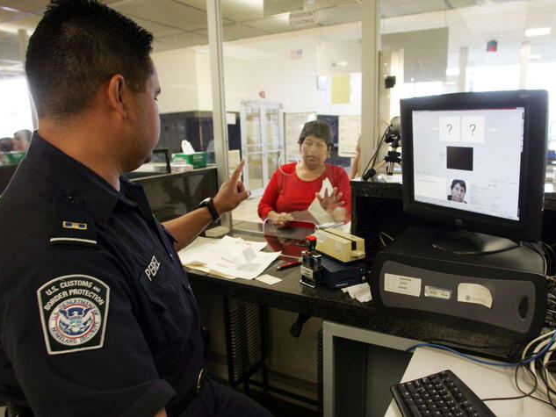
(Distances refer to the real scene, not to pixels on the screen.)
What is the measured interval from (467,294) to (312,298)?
461mm

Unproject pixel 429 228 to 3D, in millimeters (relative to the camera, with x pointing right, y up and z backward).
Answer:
(528, -71, -1324)

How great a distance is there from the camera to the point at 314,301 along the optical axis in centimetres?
123

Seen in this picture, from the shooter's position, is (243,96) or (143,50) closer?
(143,50)

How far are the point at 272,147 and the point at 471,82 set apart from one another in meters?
3.14

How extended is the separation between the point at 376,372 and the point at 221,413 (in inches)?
29.1

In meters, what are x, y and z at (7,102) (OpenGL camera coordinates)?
(-3.63, 1.43, -5.07)

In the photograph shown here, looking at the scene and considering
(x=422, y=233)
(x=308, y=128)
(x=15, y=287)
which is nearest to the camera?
(x=15, y=287)

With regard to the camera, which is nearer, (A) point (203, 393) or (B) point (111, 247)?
(B) point (111, 247)

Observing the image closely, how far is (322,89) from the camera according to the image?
13.8 ft

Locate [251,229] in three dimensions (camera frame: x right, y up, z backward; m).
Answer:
(-0.16, -0.12, -2.23)

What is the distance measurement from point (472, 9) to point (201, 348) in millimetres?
4217

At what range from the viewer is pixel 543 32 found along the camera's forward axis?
4.55m

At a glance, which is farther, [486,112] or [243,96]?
[243,96]

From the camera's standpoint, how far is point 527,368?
3.12 ft

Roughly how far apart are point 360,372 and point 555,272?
79 centimetres

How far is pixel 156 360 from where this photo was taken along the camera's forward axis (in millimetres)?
859

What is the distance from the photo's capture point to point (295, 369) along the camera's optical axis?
6.70ft

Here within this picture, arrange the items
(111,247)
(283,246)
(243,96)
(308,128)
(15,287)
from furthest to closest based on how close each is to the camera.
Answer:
(243,96)
(308,128)
(283,246)
(111,247)
(15,287)

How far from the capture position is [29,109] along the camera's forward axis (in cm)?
330

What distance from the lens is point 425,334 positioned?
1.07 meters

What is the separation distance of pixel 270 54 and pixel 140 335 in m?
4.96

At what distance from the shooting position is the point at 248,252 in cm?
166
